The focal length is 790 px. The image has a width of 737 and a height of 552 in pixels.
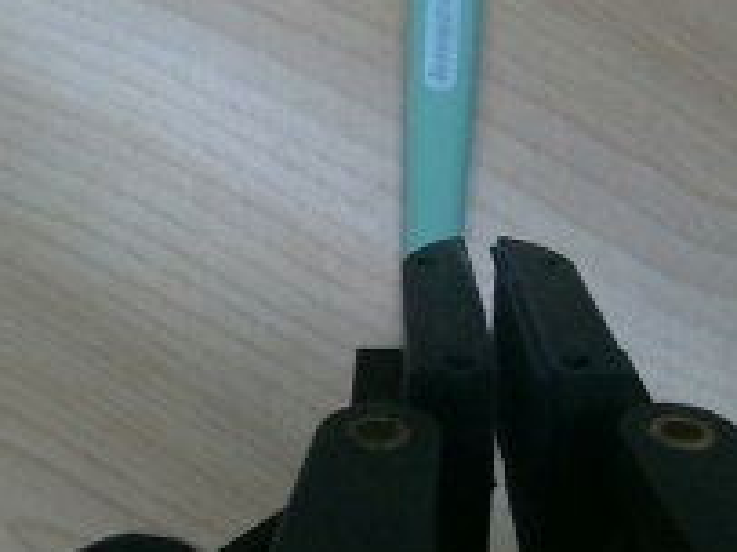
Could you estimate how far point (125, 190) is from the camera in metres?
0.168

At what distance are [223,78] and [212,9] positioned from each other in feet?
0.053

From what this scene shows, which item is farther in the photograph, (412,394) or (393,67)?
(393,67)

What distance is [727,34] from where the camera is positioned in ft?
0.548

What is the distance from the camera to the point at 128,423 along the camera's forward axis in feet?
0.530

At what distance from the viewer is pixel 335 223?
16.5cm

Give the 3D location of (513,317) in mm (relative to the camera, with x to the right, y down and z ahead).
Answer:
(17, 5, 90)

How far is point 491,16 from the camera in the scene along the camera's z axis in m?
0.170

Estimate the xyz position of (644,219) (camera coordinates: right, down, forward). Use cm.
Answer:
(5.8, -1.2, 16.3)

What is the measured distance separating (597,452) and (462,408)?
0.53 inches

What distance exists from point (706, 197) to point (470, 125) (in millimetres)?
52

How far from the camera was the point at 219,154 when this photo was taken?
0.551ft

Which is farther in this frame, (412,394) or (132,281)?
(132,281)

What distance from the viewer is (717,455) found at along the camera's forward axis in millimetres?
66

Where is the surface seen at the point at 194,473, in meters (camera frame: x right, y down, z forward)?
(-0.034, 0.039, 0.160)

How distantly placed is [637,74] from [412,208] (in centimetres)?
5.8

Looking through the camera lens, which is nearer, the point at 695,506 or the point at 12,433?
the point at 695,506

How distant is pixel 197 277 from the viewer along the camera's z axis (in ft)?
0.540

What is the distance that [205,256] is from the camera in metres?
0.165

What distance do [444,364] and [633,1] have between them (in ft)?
0.412

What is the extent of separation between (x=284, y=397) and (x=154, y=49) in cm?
8.0
